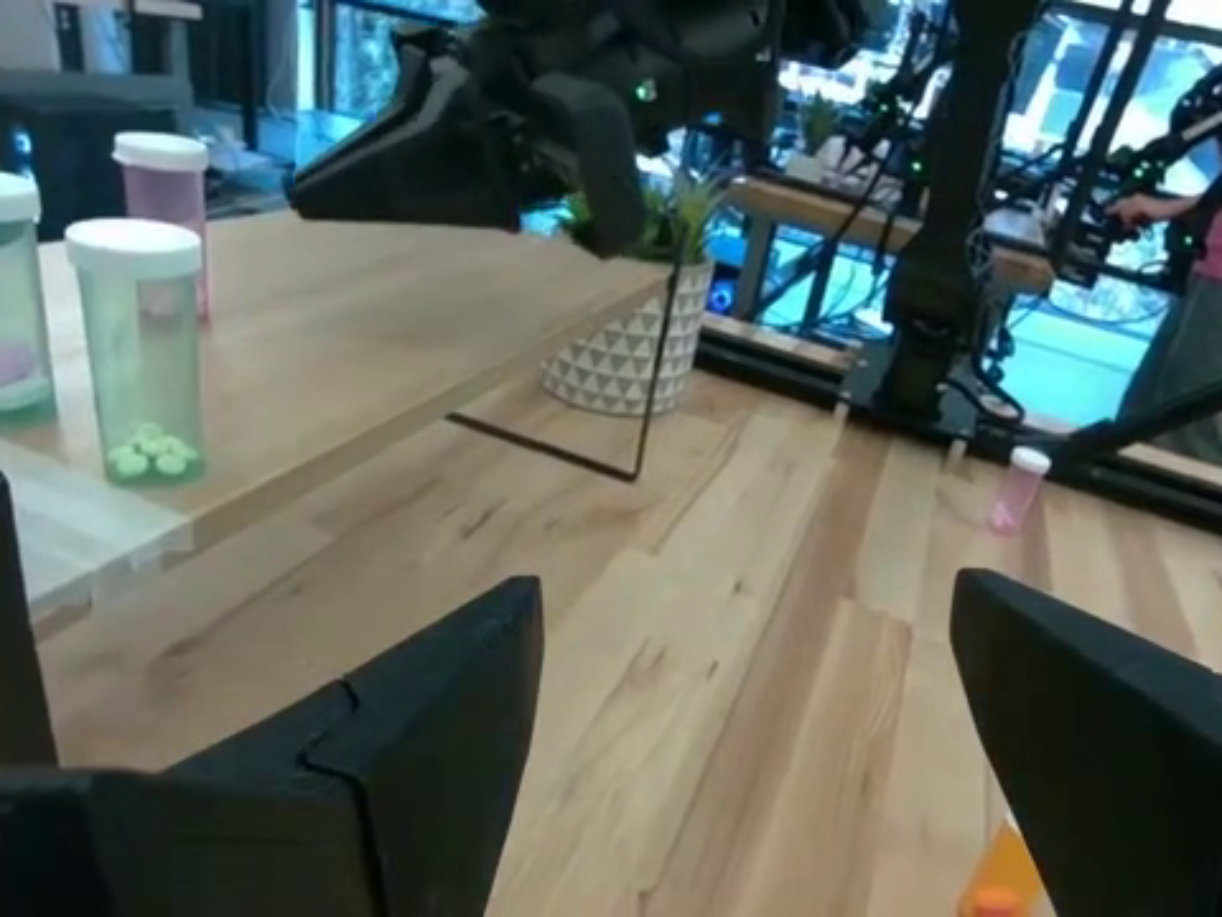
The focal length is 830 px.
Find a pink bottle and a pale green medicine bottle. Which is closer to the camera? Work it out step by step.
Pink bottle: pixel (1022, 485), depth ≈ 61.4 cm
Pale green medicine bottle: pixel (138, 255), depth ≈ 18.4 cm
Comparison: 18.4 < 61.4
Answer: pale green medicine bottle
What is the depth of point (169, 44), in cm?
317.3
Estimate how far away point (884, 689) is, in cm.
43.1
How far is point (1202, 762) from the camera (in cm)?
6.3
